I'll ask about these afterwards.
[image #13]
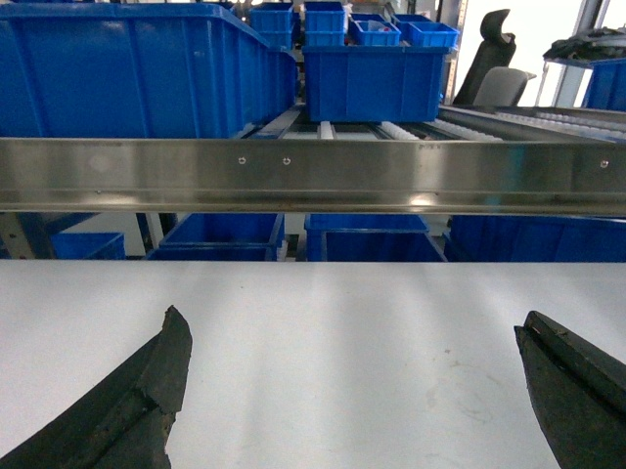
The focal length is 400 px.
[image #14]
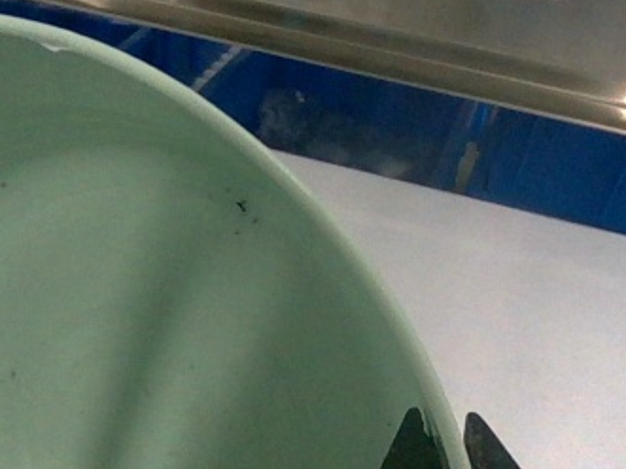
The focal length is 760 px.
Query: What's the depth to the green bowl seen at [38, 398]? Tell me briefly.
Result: Close to 0.129 m.
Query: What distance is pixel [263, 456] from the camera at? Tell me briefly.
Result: 0.116 m, roughly.
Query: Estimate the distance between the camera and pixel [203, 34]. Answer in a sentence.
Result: I'd say 0.459 m.
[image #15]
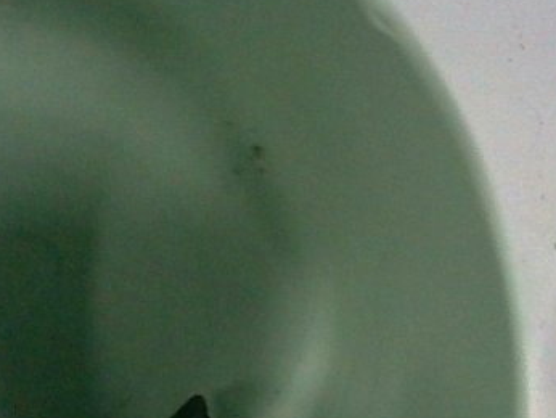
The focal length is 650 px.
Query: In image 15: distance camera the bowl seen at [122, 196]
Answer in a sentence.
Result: I'd say 0.108 m.
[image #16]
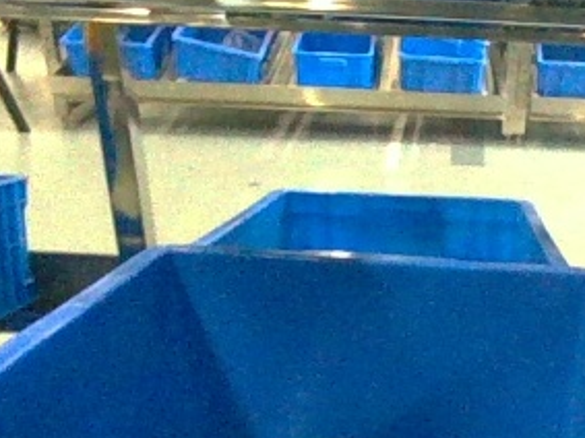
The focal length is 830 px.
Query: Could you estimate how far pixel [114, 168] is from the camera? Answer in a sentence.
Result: It's 1.063 m away.
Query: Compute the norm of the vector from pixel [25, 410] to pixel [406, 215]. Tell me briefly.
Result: roughly 0.671 m
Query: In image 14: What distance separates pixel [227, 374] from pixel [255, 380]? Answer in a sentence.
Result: It comes to 0.006 m.
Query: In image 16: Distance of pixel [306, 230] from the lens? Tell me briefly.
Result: Roughly 1.063 m.
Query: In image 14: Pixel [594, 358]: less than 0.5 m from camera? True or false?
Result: true
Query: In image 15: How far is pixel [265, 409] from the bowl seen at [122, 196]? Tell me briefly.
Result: Looks like 0.043 m.
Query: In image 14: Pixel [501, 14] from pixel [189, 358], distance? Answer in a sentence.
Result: They're about 0.328 m apart.
